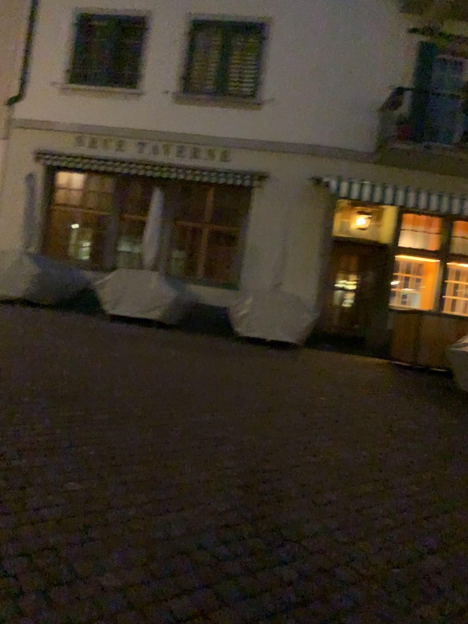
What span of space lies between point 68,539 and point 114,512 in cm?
31

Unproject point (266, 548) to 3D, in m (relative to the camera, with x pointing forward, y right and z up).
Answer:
(2.38, 0.15, -1.11)

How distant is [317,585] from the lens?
2164 millimetres

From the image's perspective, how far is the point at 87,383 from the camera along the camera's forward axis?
15.0 feet

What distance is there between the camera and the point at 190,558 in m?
2.21

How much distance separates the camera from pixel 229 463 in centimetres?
331

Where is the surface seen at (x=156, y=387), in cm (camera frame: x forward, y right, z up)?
(483, -72, -77)

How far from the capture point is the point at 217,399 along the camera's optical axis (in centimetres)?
477

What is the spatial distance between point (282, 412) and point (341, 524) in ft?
6.47

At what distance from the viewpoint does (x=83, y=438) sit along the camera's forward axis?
3.33 metres

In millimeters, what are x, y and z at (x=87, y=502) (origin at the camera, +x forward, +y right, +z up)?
(2541, -712, -964)

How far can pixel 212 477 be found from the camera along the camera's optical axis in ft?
10.0

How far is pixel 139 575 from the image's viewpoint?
6.72ft

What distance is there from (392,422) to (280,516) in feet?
8.16

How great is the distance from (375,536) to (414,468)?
1.24 m

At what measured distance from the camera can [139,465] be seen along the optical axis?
3059 mm
